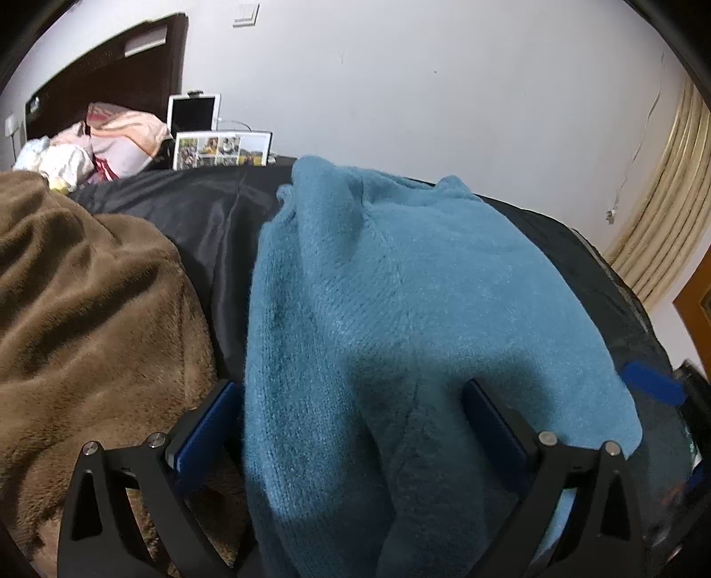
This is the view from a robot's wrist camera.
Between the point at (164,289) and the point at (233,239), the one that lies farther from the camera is the point at (233,239).
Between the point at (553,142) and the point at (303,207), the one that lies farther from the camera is the point at (553,142).
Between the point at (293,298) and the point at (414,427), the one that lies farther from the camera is the point at (293,298).
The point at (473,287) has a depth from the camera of 13.4 cm.
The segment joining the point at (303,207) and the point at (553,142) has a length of 103.9 cm.
